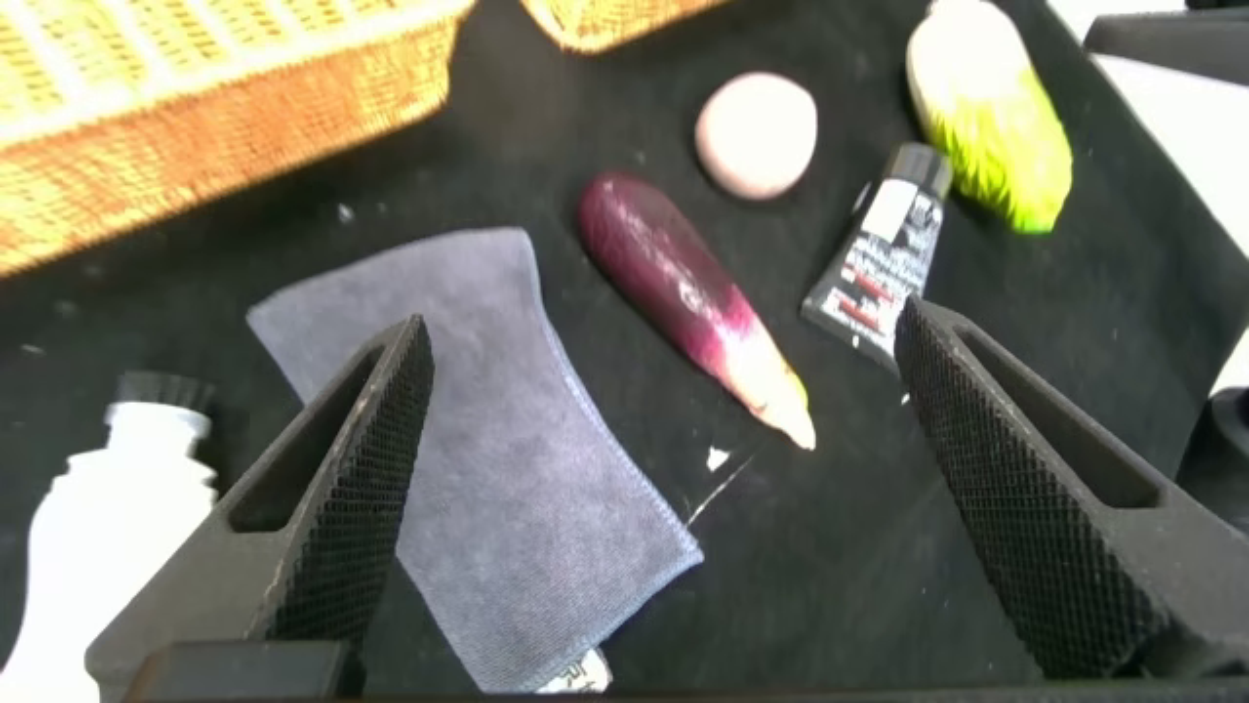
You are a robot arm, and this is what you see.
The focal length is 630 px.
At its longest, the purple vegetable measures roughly 170 mm.
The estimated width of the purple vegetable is 39 mm.
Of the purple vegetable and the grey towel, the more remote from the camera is the purple vegetable.
